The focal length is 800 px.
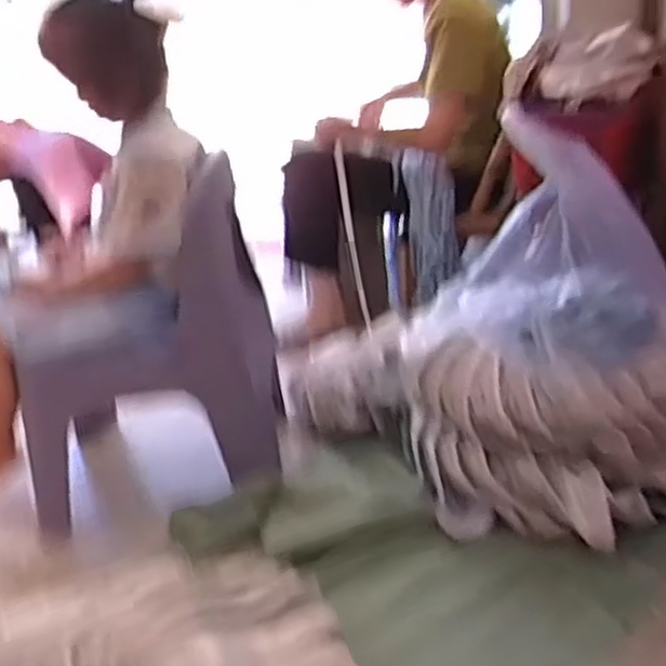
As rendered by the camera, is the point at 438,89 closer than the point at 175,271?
No

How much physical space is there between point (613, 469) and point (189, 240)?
721 millimetres

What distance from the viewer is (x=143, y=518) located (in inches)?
61.94

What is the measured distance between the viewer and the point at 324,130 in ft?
5.591

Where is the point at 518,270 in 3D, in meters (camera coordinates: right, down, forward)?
(0.263, -0.089, 1.117)

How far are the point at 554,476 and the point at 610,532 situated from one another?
0.355 feet

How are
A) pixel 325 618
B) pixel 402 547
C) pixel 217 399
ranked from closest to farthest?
pixel 325 618, pixel 402 547, pixel 217 399

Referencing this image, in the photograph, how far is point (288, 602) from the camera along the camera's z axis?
106.3 cm

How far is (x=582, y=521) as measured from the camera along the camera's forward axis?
46.24 inches

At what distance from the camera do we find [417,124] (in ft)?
5.362

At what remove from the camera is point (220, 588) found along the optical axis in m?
1.089

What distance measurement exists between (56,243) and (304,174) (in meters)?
0.958

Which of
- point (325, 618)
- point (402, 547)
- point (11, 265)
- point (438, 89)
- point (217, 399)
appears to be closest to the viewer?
point (325, 618)

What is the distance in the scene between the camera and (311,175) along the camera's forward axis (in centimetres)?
170.9

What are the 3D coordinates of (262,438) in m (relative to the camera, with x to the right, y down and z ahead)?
(-0.114, 0.169, 1.345)

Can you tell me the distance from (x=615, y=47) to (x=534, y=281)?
546 millimetres

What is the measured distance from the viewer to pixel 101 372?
1.276 meters

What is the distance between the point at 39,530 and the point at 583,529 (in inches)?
33.77

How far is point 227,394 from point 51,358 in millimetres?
270

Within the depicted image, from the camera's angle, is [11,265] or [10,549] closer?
[10,549]

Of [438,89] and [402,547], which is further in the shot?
[438,89]

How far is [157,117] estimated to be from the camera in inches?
47.42

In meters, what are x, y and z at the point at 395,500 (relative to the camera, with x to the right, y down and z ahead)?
(0.099, 0.258, 1.282)
